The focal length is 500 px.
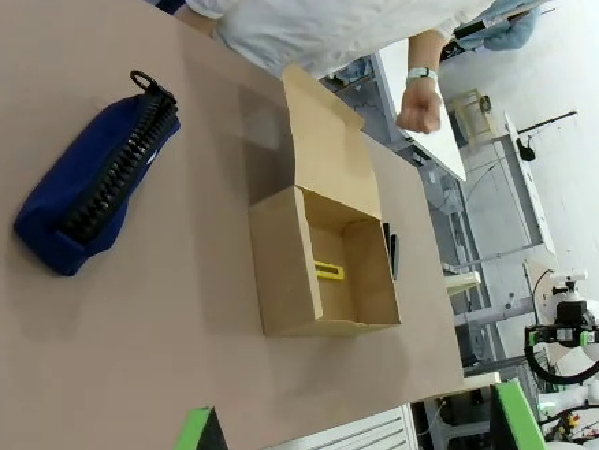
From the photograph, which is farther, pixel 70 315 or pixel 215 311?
pixel 215 311

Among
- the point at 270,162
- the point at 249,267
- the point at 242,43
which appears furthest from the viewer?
the point at 242,43

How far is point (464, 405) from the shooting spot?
2.67 metres

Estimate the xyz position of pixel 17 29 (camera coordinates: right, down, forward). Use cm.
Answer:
(-31.2, -21.7, 45.4)

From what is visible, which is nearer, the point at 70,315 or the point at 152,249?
the point at 70,315

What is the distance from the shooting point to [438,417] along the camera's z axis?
8.700ft

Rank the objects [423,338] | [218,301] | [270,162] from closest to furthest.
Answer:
[218,301] → [270,162] → [423,338]

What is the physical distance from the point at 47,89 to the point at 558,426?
2.79 meters

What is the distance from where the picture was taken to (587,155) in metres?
3.90

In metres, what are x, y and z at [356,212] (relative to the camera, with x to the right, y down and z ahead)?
(0.090, -0.020, 0.785)

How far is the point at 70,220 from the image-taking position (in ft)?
1.22

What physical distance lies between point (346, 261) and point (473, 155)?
3875 millimetres

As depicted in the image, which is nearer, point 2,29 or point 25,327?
point 25,327

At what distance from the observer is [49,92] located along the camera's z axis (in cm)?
47.6

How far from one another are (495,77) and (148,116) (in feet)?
15.88

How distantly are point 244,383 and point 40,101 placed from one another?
397 millimetres

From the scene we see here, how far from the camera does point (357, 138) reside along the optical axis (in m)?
0.86

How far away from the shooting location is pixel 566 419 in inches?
94.50

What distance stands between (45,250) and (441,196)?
4.02 m

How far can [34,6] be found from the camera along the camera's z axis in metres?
0.48

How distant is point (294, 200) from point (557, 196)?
4.11m

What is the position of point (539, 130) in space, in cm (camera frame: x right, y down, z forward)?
(222.1, -92.2, 421.0)

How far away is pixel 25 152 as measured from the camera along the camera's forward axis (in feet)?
1.42
